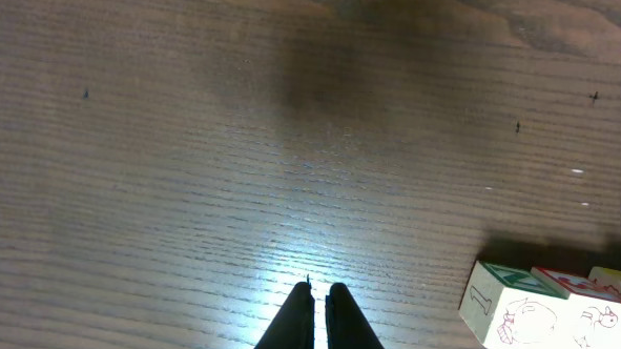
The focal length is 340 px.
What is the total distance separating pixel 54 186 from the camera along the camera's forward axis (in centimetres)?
16.5

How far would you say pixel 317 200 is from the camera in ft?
0.547

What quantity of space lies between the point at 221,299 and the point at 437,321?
0.114m

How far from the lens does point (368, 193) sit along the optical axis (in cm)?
16.6

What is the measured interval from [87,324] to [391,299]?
158 mm

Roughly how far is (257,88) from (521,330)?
0.522ft

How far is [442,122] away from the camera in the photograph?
160 mm

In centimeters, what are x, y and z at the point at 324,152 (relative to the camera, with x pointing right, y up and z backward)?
(0.7, 1.0, -16.3)

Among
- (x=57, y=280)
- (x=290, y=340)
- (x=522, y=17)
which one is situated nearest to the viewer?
(x=290, y=340)

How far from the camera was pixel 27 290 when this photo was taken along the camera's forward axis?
0.174m

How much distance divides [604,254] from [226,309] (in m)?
0.199

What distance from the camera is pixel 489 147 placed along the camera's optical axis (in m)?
0.162

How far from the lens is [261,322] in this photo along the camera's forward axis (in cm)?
17.7

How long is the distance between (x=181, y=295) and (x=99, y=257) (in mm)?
45

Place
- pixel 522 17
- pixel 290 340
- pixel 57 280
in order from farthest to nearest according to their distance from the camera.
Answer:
pixel 57 280 → pixel 522 17 → pixel 290 340

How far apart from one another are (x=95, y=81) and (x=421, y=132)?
0.501 feet

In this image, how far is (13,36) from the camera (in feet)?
0.505

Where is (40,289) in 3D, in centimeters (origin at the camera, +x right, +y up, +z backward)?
(-13.7, -5.8, -17.4)

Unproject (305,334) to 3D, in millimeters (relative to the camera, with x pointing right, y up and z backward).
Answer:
(-1, -33, -69)

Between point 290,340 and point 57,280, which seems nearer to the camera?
point 290,340

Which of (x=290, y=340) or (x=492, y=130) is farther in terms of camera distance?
(x=492, y=130)

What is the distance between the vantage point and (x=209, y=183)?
16.5 cm
